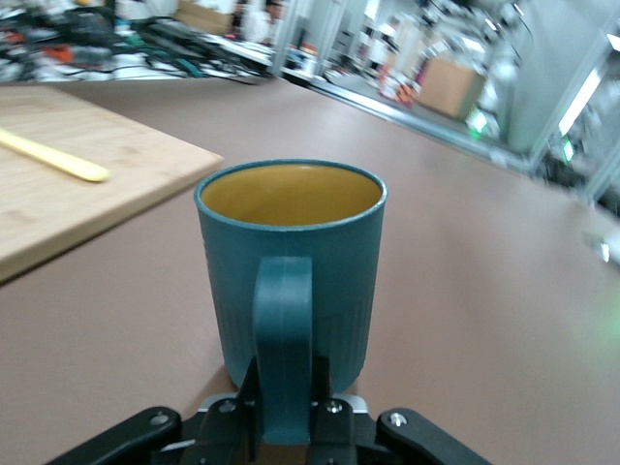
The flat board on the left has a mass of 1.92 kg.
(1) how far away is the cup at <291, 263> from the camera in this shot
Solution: 12.6 centimetres
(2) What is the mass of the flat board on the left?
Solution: The mass of the flat board on the left is 1.92 kg.
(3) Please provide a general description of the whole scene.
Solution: A blue-green mug with a yellow interior is on a brown tabletop, its handle positioned between the black jaws of a gripper. To the left, a pale board holds a thin yellow utensil or stick. The blurred background contains tangled cables, a metal frame and a brown box.
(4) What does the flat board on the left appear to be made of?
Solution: The board appears to be made of wood or bamboo.
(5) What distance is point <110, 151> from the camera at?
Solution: 35.4 centimetres
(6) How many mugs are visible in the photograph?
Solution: There is one mug in the photograph.
